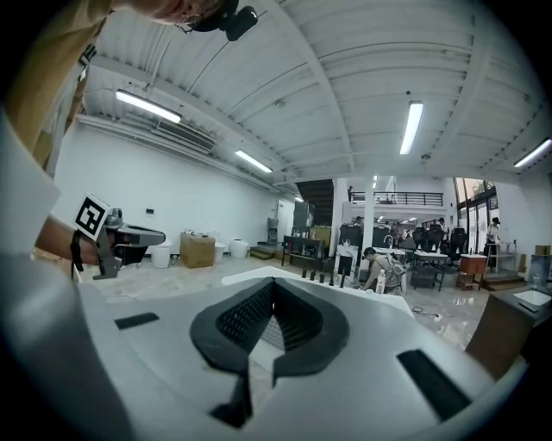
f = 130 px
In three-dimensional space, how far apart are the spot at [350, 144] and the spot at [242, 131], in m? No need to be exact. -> About 2.1 m.
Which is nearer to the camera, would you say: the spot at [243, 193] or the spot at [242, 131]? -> The spot at [242, 131].
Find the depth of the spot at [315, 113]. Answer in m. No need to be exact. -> About 1.7 m.
